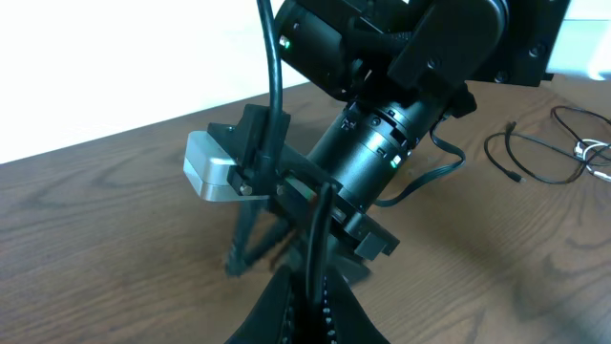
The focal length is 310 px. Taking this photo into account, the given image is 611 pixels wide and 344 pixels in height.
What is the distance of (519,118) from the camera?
2.274 ft

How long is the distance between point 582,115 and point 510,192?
38.4 centimetres

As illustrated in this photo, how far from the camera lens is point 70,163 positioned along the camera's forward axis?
0.485 meters

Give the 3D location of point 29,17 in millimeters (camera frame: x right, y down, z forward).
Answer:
(-344, -191, 380)

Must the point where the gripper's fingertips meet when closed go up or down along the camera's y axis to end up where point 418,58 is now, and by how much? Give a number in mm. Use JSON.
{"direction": "up", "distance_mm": 91}

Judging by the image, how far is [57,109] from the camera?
46.3 cm

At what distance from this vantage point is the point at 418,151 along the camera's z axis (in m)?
0.590

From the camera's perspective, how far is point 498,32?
13.1 cm

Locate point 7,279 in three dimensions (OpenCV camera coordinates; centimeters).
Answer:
(-35.9, 12.7, 36.7)

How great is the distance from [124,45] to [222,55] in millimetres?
153

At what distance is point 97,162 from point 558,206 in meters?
0.777

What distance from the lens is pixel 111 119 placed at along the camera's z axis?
517mm

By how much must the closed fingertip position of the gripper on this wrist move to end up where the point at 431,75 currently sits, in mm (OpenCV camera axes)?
(64, -83, 63)

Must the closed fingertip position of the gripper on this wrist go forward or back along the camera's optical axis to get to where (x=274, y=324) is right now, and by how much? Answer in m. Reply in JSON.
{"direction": "back", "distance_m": 0.033}

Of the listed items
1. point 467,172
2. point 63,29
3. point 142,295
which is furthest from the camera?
point 467,172

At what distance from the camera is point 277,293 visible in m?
0.074

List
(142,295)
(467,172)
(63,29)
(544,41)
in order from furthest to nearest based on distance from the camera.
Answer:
(467,172)
(63,29)
(142,295)
(544,41)

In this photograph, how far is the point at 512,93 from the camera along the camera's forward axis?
2.494 ft

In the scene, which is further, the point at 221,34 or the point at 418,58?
the point at 221,34

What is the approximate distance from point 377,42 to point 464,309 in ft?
1.233

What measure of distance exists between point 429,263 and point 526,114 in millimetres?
500

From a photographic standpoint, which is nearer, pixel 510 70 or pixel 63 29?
pixel 510 70

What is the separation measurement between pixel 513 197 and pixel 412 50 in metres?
0.500

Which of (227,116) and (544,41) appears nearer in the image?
(544,41)

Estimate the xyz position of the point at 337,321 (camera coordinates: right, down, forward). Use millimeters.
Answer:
(6, 31, 64)

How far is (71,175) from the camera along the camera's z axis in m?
0.472

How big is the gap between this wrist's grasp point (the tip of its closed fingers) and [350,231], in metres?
0.084
